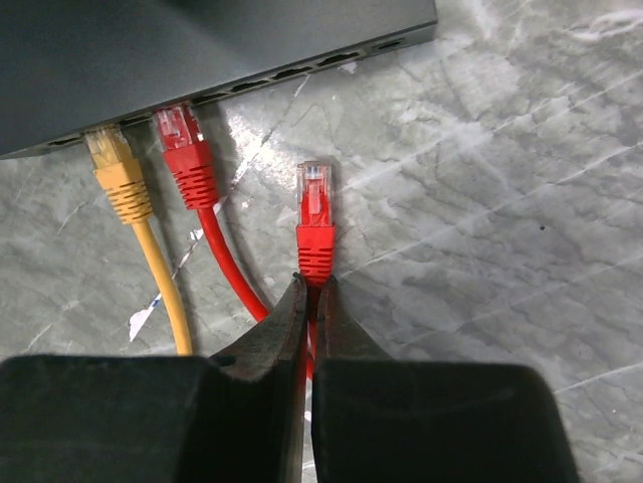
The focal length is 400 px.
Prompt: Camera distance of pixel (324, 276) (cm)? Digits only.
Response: 13.8

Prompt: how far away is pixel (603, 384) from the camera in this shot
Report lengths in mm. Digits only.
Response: 142

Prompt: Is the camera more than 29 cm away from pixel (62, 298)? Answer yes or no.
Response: no

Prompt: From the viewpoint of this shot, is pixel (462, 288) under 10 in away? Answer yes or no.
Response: yes

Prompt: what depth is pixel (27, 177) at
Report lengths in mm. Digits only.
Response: 165

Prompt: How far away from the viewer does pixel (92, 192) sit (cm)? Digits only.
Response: 16.1

